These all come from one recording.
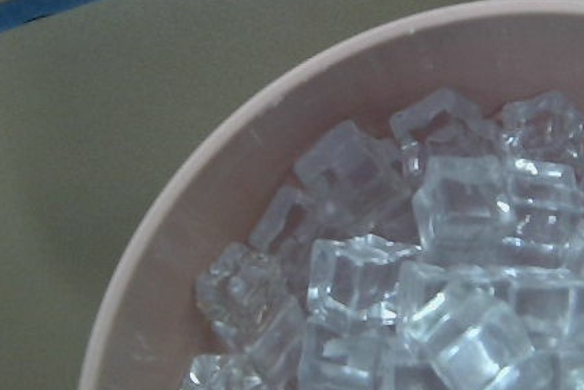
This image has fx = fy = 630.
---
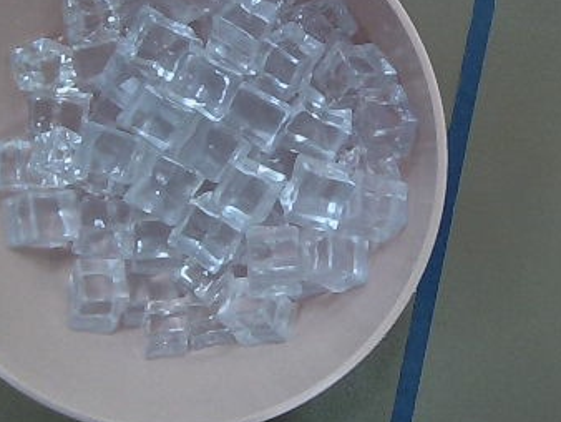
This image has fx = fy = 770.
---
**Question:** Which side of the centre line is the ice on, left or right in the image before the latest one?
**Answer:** Right

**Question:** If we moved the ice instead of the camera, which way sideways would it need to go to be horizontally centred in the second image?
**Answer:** Right

